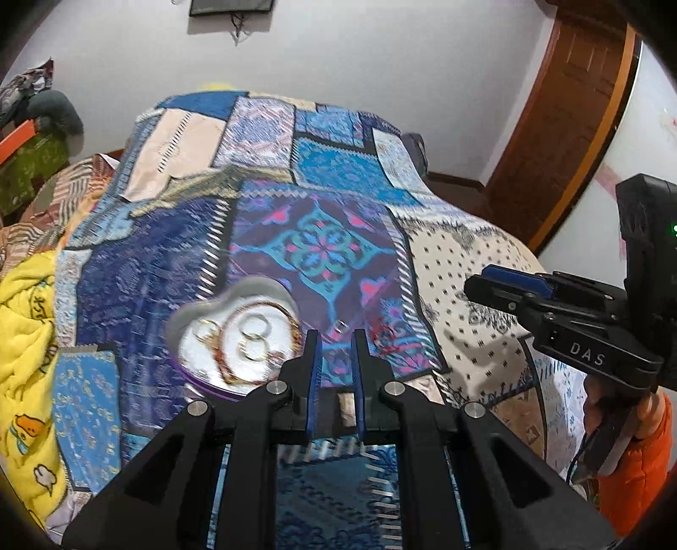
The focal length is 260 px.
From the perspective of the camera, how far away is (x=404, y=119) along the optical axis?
4.677 feet

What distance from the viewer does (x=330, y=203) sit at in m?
0.315

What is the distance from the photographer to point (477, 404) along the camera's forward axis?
65 mm

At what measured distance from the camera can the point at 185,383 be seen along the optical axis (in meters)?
0.152

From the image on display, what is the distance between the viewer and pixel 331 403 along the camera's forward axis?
0.565ft

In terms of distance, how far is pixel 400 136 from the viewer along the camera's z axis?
0.730 metres

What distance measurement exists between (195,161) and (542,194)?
2012 mm

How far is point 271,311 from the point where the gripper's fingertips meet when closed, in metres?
0.073

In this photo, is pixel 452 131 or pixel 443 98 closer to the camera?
pixel 443 98

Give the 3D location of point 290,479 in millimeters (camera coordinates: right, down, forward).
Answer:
(-31, 130, 124)

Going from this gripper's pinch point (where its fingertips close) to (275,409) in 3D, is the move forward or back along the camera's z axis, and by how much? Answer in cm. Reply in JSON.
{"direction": "back", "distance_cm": 5.9}

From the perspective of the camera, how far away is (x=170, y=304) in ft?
0.621

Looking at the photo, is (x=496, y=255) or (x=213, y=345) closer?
(x=213, y=345)

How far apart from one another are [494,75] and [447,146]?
71.9 cm

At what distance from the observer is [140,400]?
0.449 ft

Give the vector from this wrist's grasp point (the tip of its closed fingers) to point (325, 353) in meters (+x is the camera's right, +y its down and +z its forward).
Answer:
(-0.011, 0.029, 0.070)

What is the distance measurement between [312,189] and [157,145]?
0.371 metres

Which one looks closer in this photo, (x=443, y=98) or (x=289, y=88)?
(x=289, y=88)

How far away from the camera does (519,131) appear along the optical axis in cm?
145.8

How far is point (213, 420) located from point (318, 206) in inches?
10.59

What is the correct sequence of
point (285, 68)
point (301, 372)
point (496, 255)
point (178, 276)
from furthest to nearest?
point (285, 68), point (496, 255), point (178, 276), point (301, 372)

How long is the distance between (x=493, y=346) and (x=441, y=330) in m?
0.063

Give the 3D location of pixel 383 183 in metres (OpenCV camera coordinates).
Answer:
(0.099, -0.201, 0.558)

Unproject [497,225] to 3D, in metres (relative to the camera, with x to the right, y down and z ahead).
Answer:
(1.311, -0.396, 1.855)

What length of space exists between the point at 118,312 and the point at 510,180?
2.305m

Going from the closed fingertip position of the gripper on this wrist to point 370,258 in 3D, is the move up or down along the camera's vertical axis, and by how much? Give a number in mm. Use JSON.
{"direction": "up", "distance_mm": 50}

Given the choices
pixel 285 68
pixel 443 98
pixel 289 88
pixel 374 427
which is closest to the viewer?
pixel 374 427
